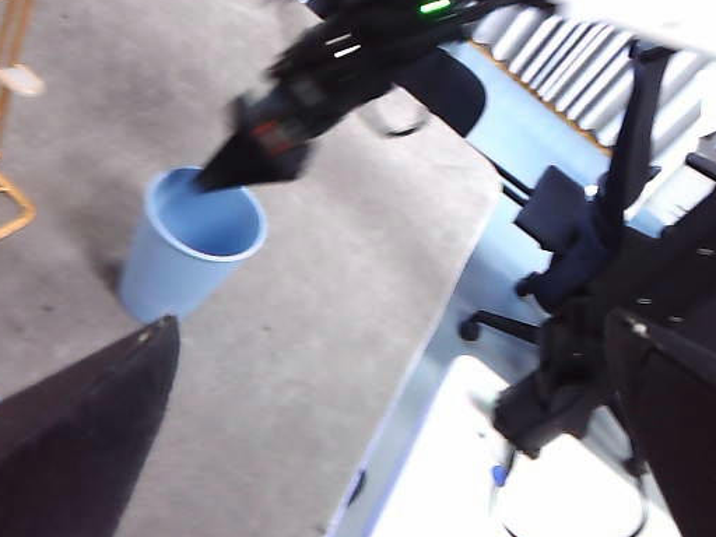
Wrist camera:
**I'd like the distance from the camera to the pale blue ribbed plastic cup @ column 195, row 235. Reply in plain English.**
I'd say 48.7 centimetres.

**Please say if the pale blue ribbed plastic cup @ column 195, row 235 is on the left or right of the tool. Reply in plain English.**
The pale blue ribbed plastic cup @ column 195, row 235? left.

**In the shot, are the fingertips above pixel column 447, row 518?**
Yes.

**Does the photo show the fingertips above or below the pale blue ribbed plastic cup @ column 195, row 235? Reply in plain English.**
In the photo, the fingertips are below the pale blue ribbed plastic cup @ column 195, row 235.

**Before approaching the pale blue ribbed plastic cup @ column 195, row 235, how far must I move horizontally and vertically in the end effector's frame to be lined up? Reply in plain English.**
Move 15.2 centimetres to the left and 12.1 centimetres down.

